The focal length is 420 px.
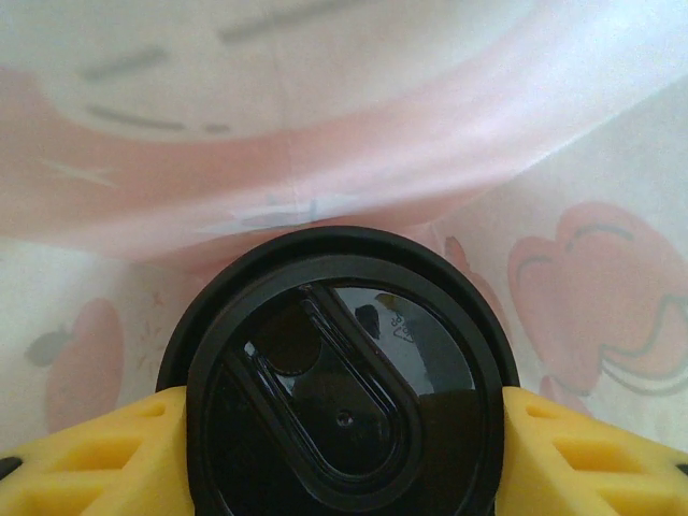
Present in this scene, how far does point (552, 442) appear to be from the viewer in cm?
6.9

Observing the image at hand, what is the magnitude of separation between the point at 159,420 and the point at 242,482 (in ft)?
0.065

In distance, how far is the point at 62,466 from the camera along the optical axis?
0.207 feet

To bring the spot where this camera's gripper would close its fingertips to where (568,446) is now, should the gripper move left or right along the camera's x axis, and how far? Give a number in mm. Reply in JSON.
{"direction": "right", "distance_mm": 37}

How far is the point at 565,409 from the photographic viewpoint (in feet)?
0.263

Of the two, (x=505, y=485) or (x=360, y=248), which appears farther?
(x=360, y=248)

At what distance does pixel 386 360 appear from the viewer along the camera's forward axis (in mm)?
83

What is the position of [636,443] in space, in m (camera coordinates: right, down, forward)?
(0.048, 0.030, 0.067)

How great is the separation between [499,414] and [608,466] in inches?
0.73

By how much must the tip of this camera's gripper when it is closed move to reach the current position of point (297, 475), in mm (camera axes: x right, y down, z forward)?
(-9, 6, -14)

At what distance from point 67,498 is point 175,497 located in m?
0.016

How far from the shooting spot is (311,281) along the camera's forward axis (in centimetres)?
8.4

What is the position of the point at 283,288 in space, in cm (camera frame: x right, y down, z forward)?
(-1.1, 0.6, 8.3)

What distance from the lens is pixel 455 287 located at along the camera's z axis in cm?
9.4

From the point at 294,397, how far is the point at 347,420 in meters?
0.011

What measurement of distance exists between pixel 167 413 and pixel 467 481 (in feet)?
0.197

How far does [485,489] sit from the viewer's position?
0.082 metres

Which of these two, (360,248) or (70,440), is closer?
(70,440)

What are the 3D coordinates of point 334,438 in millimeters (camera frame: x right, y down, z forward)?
(-1, 35, 81)

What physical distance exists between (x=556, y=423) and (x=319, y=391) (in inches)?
1.71

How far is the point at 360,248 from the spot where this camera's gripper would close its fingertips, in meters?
0.037

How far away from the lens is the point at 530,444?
0.224 feet

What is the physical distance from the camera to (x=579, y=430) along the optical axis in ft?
0.238
